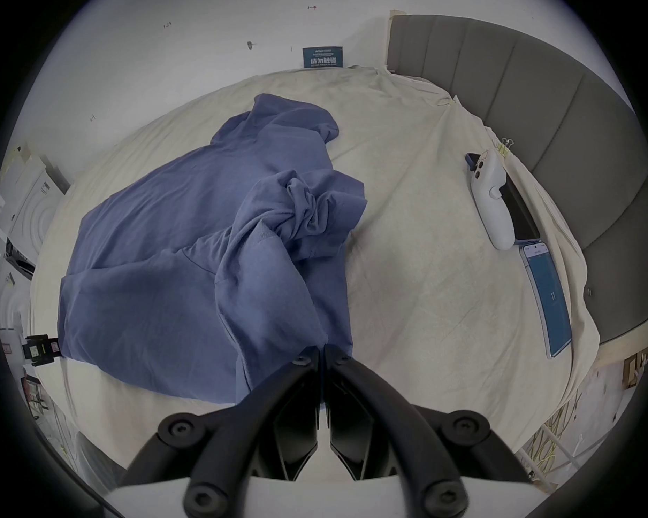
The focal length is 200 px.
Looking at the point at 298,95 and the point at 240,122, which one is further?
the point at 298,95

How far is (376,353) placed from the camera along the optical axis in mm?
140

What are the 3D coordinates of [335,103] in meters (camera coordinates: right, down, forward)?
(0.022, -0.313, 0.319)

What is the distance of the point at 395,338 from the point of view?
0.143 meters

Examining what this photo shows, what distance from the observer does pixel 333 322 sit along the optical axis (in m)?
0.146

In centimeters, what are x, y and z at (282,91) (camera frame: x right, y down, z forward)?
(-11.1, -44.5, 39.4)

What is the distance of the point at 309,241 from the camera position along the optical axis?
0.156m

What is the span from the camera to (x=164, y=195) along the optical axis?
0.229 metres

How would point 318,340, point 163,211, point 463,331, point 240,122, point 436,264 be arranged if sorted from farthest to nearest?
point 240,122, point 163,211, point 436,264, point 463,331, point 318,340

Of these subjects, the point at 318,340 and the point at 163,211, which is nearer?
the point at 318,340

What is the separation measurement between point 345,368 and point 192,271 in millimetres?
171

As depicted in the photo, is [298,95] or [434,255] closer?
[434,255]

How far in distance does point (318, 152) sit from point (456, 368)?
0.263 m

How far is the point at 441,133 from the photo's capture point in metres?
0.250

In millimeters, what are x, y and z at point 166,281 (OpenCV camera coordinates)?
(-166, 23, 165)

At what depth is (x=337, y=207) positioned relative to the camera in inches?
5.86

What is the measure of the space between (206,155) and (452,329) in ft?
1.289

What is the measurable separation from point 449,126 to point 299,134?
0.275m

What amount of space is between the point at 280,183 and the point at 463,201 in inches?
8.36

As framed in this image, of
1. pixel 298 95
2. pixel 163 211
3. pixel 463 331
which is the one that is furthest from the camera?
pixel 298 95

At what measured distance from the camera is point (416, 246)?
17.6 cm

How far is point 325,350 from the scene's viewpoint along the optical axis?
0.319 ft

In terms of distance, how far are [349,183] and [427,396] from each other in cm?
19.7
